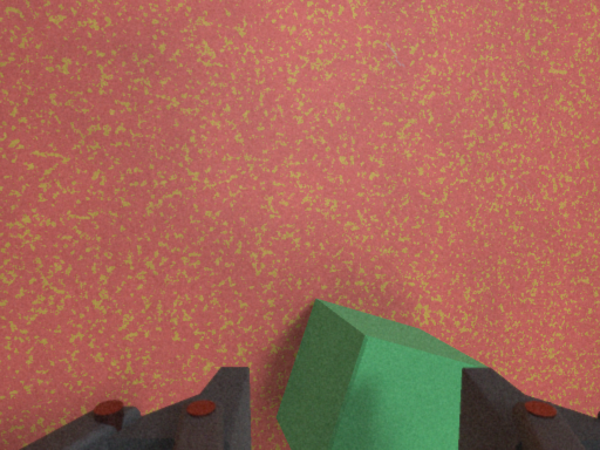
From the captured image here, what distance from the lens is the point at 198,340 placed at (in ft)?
0.497

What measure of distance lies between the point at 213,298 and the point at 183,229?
0.025 meters

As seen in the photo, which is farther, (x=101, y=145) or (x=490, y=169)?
(x=490, y=169)

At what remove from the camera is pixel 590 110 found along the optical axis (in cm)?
18.8

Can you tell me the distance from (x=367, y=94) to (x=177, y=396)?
121 mm

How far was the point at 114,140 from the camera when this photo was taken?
5.51 inches

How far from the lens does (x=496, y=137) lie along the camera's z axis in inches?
6.97

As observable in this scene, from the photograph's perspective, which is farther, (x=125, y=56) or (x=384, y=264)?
(x=384, y=264)

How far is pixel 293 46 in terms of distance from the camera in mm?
153

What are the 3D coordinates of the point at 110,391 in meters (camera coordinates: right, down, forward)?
(-0.060, 0.053, 0.145)

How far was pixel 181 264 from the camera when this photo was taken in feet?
0.486

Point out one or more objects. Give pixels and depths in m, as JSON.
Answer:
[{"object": "cube", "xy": [372, 386], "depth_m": 0.121}]

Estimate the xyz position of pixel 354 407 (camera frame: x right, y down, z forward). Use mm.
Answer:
(14, 48, 120)

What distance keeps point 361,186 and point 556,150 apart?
8.6cm

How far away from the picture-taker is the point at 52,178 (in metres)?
0.136

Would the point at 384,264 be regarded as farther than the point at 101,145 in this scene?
Yes

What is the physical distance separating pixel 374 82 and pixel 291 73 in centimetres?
3.0

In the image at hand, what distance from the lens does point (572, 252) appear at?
191mm
